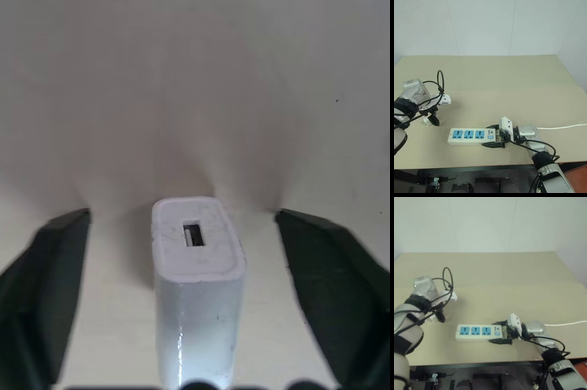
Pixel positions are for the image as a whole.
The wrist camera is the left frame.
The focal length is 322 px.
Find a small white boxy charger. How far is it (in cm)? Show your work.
Location: (197, 280)
Endpoints: (155, 295), (242, 291)
Span in the image = √((242 - 155)² + (295 - 291)²) = 87 px
Actual span ≈ 2.1 cm
Depth = focal length × actual span / span in the image = 322 × 2.1 / 87 = 7.8 cm
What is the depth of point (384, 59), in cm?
8.4
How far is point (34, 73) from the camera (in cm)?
8.1
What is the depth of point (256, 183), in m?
0.101
